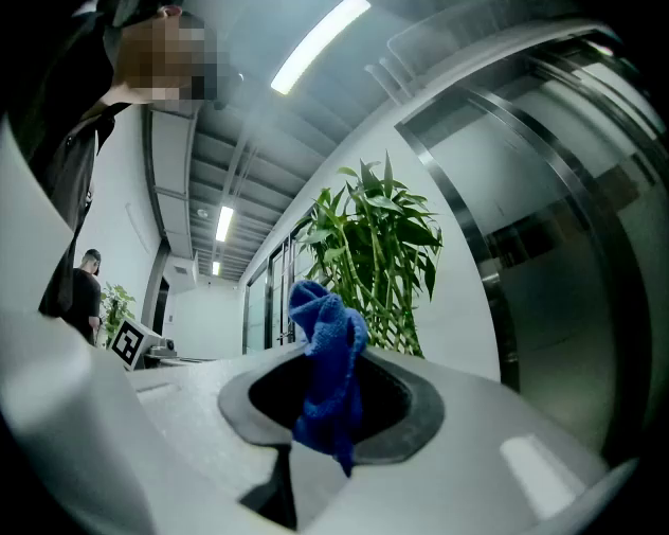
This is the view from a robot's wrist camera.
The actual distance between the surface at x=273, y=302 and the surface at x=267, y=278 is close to 52.7 centimetres.
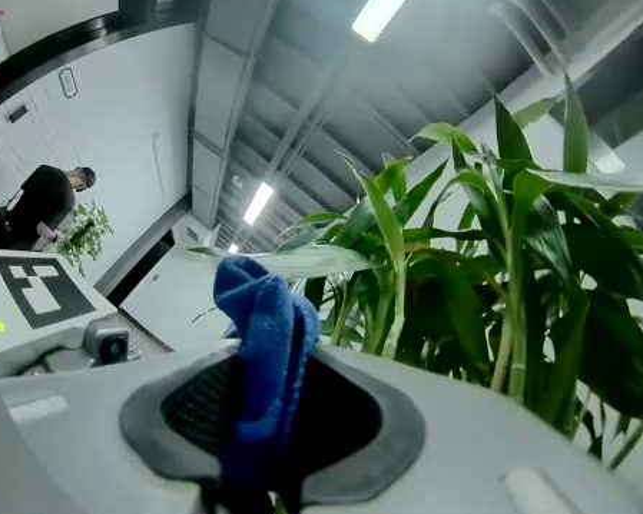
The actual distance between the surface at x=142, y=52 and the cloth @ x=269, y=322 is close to 261.8 centimetres.
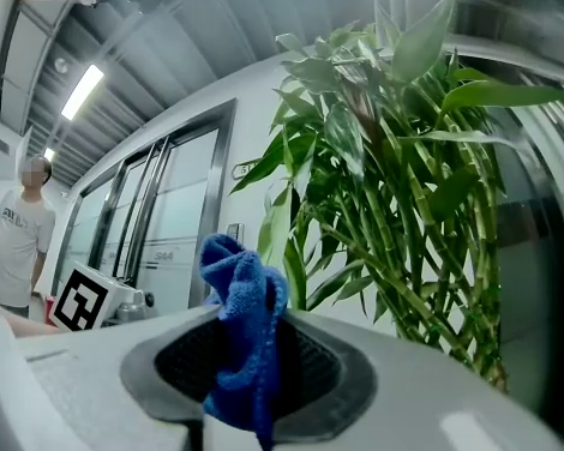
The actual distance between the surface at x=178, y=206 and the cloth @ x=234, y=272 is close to 126.7 centimetres.
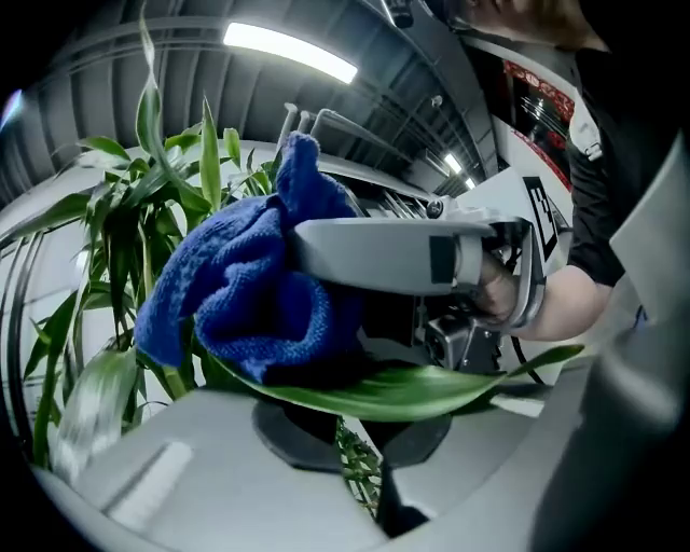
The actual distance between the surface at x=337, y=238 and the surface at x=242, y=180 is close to 27.3 centimetres.
